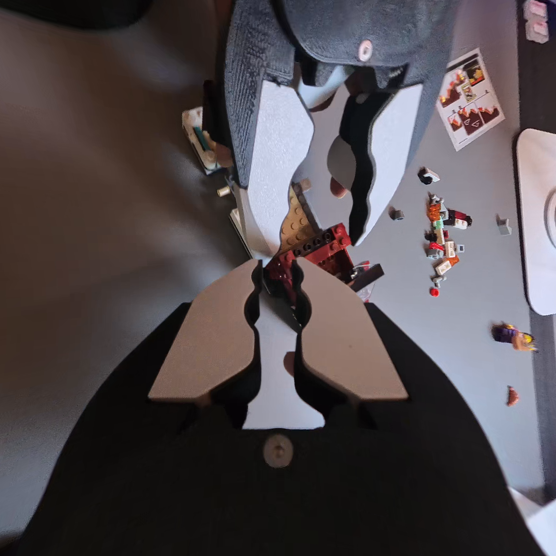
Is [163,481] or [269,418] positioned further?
[269,418]

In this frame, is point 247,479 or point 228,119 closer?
point 247,479

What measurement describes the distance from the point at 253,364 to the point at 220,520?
1.35 inches

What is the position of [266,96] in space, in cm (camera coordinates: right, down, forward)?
(-0.4, -6.8, 9.2)

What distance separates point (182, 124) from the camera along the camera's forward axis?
17.3 centimetres

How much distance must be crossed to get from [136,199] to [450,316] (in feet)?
0.978

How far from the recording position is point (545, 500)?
289mm

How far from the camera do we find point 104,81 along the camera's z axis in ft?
0.520

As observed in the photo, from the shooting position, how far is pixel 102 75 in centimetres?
15.8

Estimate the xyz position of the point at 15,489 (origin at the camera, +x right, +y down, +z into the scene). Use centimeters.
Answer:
(-14.8, 11.8, 13.8)

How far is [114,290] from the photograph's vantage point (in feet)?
0.517

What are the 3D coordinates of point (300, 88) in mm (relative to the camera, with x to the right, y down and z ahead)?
(10, -86, 112)

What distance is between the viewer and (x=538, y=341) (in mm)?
298

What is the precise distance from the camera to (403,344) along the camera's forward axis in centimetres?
7.8

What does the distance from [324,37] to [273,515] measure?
0.429 feet

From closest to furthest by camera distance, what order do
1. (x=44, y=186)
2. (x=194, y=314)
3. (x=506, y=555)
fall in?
(x=506, y=555) < (x=194, y=314) < (x=44, y=186)

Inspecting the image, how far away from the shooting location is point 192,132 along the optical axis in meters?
0.159

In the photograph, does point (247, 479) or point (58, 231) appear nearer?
point (247, 479)

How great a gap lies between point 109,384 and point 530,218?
42.7cm

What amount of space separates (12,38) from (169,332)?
8.13 inches

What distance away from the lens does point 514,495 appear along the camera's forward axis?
0.261 metres

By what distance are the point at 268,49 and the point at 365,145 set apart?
0.205ft

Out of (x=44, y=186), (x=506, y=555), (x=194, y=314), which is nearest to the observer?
(x=506, y=555)
